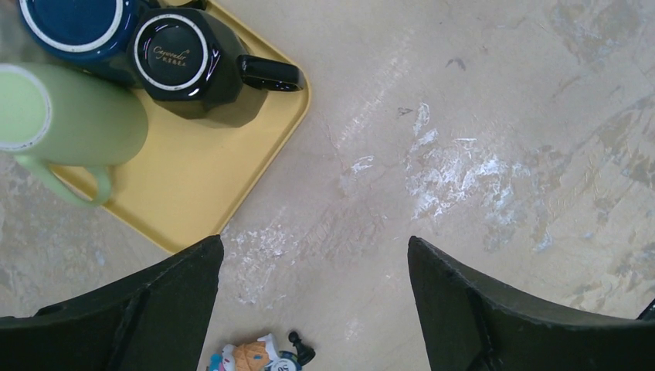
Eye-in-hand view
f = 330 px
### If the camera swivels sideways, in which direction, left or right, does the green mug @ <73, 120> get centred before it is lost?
left

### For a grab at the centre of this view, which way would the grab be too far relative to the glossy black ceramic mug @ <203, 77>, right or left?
right

